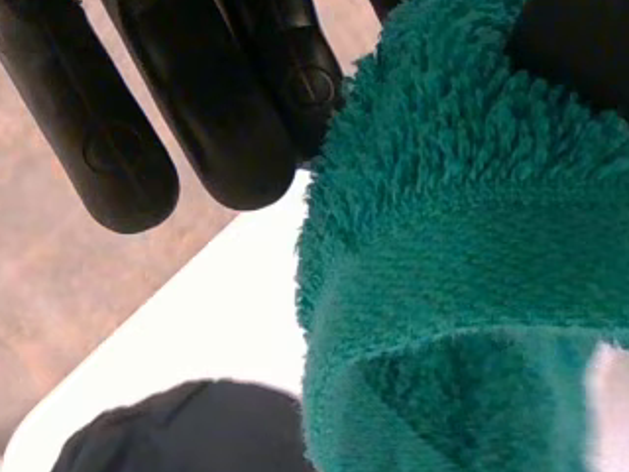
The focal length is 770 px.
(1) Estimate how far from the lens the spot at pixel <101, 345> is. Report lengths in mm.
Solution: Approx. 788 millimeters.
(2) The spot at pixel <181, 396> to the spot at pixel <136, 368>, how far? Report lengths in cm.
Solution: Approx. 23.3 centimeters.
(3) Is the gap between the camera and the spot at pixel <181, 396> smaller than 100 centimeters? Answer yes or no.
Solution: Yes.
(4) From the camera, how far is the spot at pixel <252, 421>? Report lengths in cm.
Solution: Approx. 47.4 centimeters.
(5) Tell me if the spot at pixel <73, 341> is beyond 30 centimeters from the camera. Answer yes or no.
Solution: Yes.
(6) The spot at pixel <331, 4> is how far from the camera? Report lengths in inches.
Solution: Approx. 29.4 inches.
